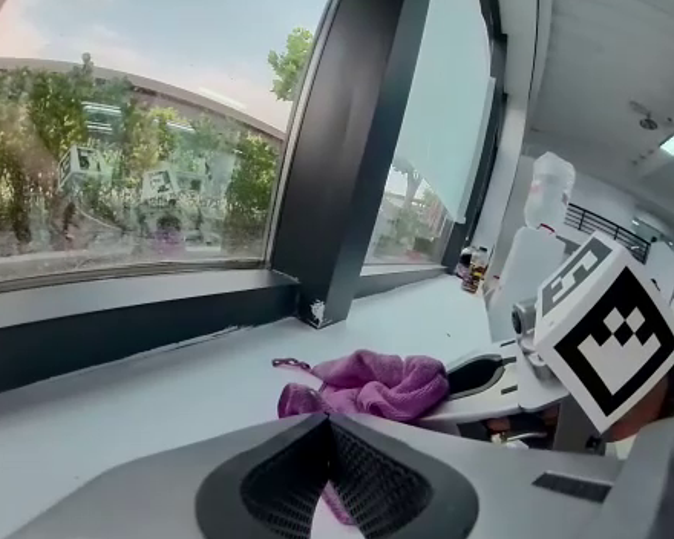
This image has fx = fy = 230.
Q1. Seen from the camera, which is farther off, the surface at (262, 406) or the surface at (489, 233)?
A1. The surface at (489, 233)

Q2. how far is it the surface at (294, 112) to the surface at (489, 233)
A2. 2.541 m

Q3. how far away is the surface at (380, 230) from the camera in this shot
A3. 0.675 m

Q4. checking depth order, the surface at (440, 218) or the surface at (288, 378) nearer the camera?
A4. The surface at (288, 378)

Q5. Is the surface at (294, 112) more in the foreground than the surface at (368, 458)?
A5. No

